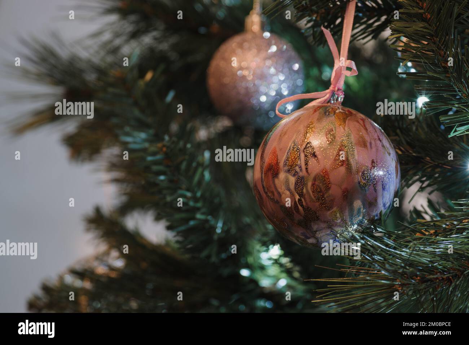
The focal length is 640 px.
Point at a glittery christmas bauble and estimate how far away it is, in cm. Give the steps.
Pixel: (325, 174)
Edge pixels: (259, 203), (391, 144)
Apparent span = sqrt((391 - 259)**2 + (203 - 144)**2) = 145 px
Real span ~ 8.0 cm
Depth = focal length * real span / apparent span = 640 * 8.0 / 145 = 35.3 cm
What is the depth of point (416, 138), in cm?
42.1
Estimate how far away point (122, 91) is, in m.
0.518
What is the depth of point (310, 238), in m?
0.368
